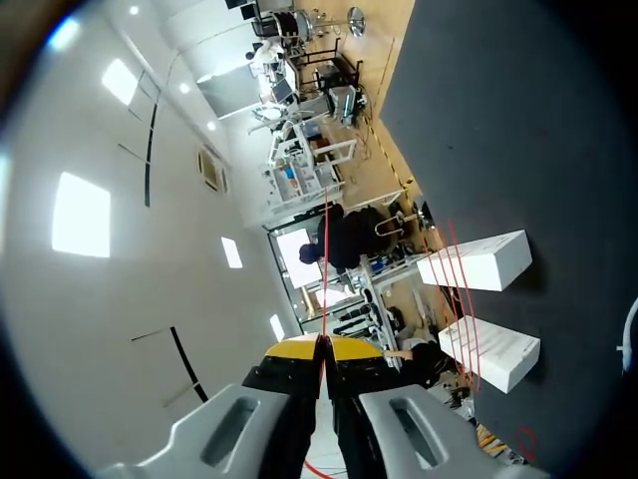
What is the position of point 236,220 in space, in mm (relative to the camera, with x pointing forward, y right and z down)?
(4510, -2005, -559)

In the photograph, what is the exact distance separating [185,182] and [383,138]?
2.82m

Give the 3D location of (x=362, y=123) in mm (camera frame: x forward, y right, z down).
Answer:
(2375, 494, -1570)

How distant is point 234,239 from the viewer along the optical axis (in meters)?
4.07

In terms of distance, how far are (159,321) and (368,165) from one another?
3.16 m

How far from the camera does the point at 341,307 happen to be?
5977mm

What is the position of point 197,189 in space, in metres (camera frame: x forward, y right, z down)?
(2.976, -2.114, -0.925)

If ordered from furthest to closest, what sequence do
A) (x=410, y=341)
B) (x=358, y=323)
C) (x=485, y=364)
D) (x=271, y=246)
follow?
(x=271, y=246)
(x=358, y=323)
(x=410, y=341)
(x=485, y=364)

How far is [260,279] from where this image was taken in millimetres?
4865

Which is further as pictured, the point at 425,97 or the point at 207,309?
the point at 207,309

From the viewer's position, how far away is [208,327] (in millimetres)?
2144

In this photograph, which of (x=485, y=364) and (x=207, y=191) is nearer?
(x=485, y=364)

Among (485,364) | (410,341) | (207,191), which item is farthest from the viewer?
(207,191)

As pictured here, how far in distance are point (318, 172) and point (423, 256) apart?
11.470 ft

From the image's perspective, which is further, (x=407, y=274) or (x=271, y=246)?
(x=271, y=246)

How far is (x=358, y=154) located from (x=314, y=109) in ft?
3.29

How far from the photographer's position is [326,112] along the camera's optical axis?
7.573ft

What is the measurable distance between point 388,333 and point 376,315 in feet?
0.79

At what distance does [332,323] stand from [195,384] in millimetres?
4799

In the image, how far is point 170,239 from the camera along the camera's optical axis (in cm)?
196.8

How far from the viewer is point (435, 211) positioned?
0.52m

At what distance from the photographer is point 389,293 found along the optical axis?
410.2 centimetres

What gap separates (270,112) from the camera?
3712 millimetres
